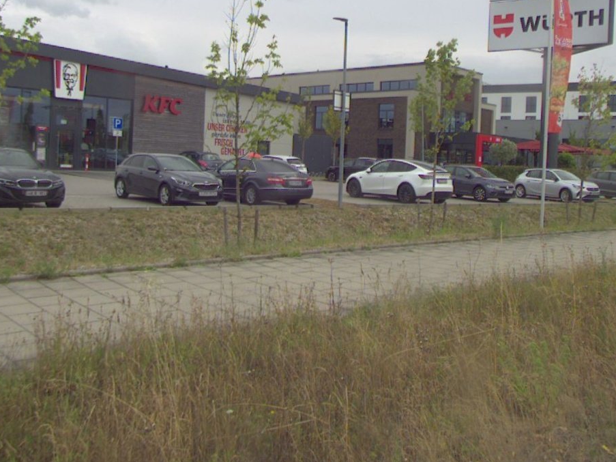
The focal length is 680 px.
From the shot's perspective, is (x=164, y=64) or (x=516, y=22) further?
(x=516, y=22)

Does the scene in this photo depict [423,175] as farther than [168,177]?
Yes

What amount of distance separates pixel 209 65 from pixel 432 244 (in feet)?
19.3

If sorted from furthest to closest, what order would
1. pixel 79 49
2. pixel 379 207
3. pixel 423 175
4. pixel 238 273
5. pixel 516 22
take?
1. pixel 516 22
2. pixel 79 49
3. pixel 423 175
4. pixel 379 207
5. pixel 238 273

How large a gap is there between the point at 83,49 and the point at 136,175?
18737mm

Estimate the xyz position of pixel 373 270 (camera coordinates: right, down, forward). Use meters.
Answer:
(0.81, 0.47, 8.60)

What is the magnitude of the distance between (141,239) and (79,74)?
23.4 meters

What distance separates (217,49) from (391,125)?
44465 millimetres

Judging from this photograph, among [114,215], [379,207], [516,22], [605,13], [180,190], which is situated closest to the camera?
[114,215]

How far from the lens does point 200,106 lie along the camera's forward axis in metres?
42.3

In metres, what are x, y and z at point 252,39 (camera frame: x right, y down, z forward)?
(-1.11, -3.68, 13.24)

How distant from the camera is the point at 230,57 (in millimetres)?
13404

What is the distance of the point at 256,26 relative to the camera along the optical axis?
13.2 m

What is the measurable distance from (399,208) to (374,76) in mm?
40907

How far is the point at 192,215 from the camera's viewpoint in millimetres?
17342

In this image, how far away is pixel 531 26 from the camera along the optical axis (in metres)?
47.0

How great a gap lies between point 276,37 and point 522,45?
3871 cm

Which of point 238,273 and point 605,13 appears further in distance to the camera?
point 605,13

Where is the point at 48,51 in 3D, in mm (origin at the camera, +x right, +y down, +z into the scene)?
(-13546, -8979, 34018)

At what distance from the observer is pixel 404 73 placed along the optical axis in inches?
2351

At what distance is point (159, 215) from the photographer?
55.0 feet

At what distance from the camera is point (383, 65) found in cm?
6114

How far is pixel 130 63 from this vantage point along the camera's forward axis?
3782 cm
